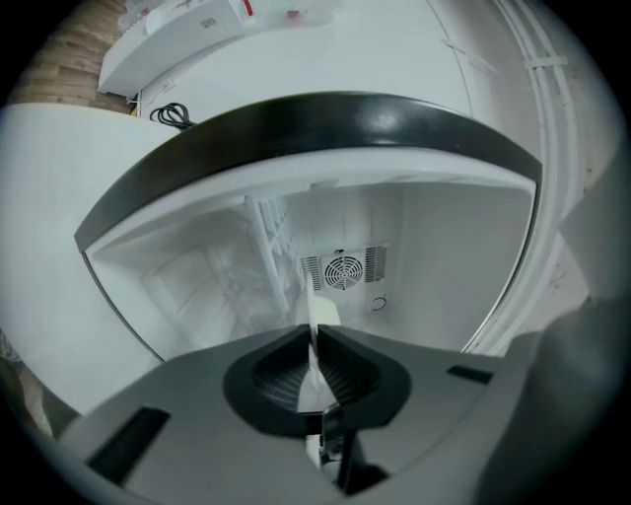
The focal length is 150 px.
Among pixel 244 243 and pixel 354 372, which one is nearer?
pixel 354 372

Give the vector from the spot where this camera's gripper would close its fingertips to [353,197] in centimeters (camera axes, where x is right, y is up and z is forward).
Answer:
(6.0, 14.8, 13.7)

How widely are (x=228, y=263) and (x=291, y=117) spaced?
30.6cm

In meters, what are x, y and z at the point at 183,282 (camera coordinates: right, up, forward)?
(-0.193, -0.046, 0.176)

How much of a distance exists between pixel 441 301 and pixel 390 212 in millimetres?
181

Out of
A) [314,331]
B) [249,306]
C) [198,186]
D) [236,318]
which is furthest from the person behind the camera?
[249,306]

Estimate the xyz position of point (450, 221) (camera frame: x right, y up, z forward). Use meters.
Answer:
(0.187, 0.042, 0.161)

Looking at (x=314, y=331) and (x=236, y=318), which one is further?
(x=236, y=318)

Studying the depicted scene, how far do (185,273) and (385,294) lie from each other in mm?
417

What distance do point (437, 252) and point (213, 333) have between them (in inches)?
15.69

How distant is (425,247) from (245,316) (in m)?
0.409

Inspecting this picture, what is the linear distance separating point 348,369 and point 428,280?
240 millimetres

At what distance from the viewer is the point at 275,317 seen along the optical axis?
36.1 cm

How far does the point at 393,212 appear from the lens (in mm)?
261

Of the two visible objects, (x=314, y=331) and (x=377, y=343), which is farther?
(x=314, y=331)

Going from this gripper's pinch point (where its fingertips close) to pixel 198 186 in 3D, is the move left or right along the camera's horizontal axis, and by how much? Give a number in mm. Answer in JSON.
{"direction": "left", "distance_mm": 52}

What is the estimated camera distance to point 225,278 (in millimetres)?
280

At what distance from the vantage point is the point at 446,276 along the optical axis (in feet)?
0.600

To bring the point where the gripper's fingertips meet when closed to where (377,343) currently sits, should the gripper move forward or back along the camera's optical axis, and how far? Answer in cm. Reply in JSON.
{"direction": "back", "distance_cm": 4.1}

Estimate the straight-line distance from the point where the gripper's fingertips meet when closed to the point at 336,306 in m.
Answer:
0.262

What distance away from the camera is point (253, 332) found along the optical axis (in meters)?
0.350

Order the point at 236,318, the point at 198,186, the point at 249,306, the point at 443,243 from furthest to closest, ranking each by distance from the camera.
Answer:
the point at 249,306
the point at 236,318
the point at 443,243
the point at 198,186

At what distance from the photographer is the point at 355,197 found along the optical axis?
0.247m

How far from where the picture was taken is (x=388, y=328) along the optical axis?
1.111 ft

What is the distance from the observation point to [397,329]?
1.066 feet

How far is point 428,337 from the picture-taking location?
0.730 ft

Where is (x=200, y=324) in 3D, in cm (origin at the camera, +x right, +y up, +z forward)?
(-18.1, -11.7, 18.9)
